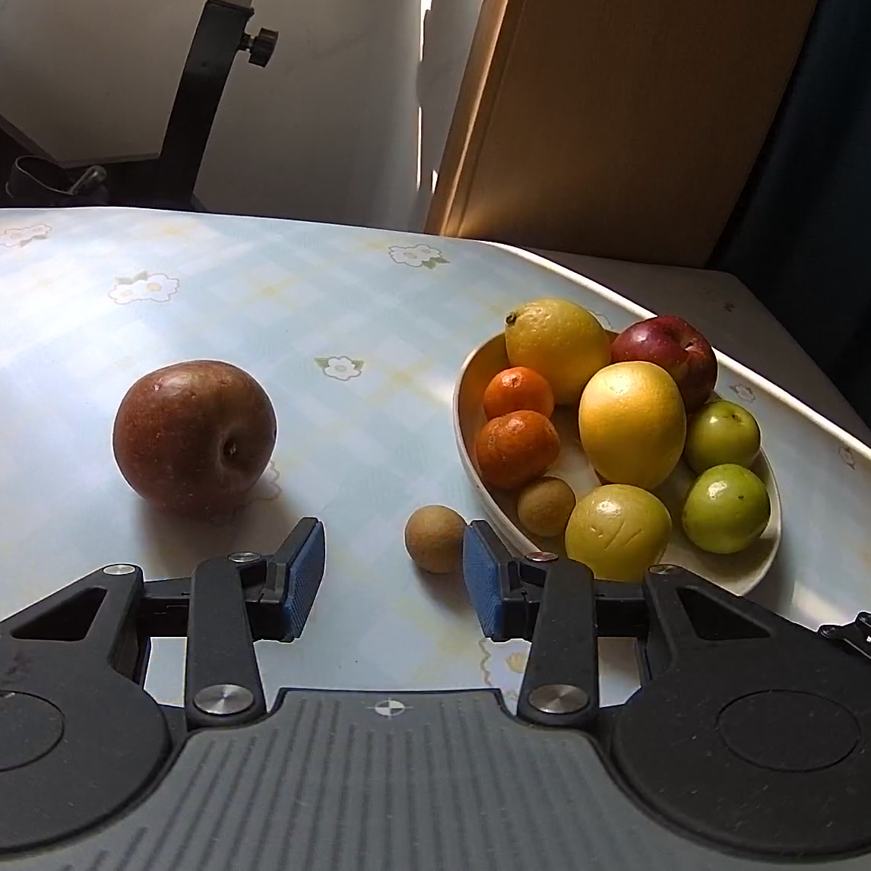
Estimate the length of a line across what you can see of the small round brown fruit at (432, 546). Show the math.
Actual span: about 2.8 cm
Endpoints: (428, 573), (439, 506)
Apparent span = sqrt((439 - 428)^2 + (573 - 506)^2) = 68 px
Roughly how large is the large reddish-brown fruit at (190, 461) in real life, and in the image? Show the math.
Actual span: about 6.1 cm
Endpoints: (184, 517), (203, 359)
Apparent span = sqrt((203 - 184)^2 + (517 - 359)^2) = 159 px
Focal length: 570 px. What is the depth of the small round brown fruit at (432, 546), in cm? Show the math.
Depth = focal length * actual span / apparent span = 570 * 2.8 / 68 = 23.5 cm
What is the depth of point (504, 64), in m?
0.39
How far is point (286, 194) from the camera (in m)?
1.00
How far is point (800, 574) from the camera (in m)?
0.26
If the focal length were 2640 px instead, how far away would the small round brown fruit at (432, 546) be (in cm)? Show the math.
Depth = focal length * actual span / apparent span = 2640 * 2.8 / 68 = 108.7 cm
